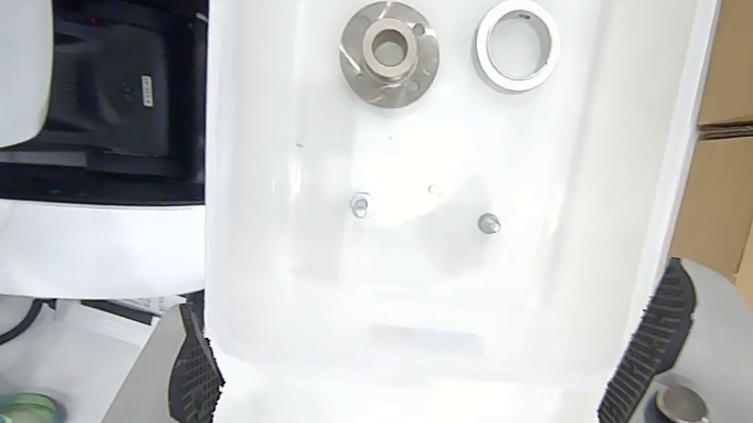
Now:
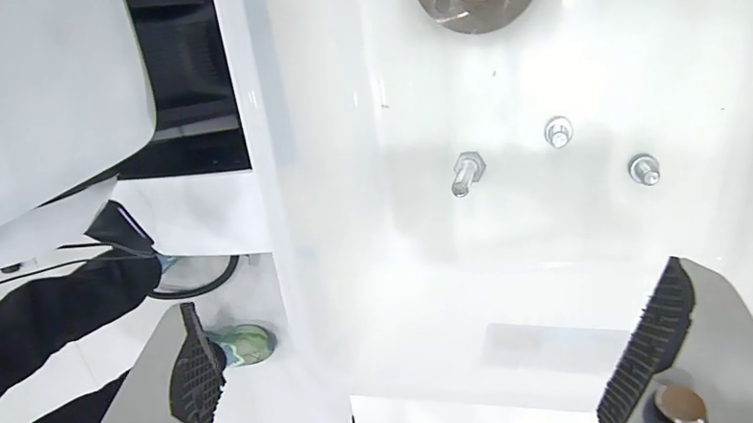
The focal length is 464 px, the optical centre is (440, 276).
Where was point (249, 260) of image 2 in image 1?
[56, 312]
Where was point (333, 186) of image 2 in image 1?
[238, 202]
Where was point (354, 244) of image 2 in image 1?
[244, 258]
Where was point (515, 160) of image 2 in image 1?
[397, 204]
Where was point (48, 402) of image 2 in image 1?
out of view
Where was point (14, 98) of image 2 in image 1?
out of view
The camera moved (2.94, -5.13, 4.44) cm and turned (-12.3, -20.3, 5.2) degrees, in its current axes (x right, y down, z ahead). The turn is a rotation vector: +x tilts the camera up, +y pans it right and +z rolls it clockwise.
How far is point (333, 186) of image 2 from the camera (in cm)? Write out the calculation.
Match in image 1: (238, 202)
Lens distortion: small
With the camera's turn undone = (238, 202) rotated by (12.3, 20.3, -5.2) degrees = (399, 116)
Disparity in y = 116 − 186 = -70 px
Pixels from centre = 116 − 276 = -160 px
Depth = (focal length × move down − pixels from centre × move ahead) ÷ disparity = (464 × (-5.13) − (-160) × 4.44) ÷ (-70) = (-2380.32 − (-710.4)) ÷ (-70) = -1669.92 ÷ (-70) = 23.9 cm
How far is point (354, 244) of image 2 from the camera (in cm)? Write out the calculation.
Match in image 1: (244, 258)
Lens distortion: small
With the camera's turn undone = (244, 258) rotated by (12.3, 20.3, -5.2) degrees = (411, 170)
Disparity in y = 170 − 244 = -74 px
Pixels from centre = 170 − 276 = -106 px
Depth = (focal length × move down − pixels from centre × move ahead) ÷ disparity = (464 × (-5.13) − (-106) × 4.44) ÷ (-74) = (-2380.32 − (-470.64)) ÷ (-74) = -1909.68 ÷ (-74) = 25.8 cm
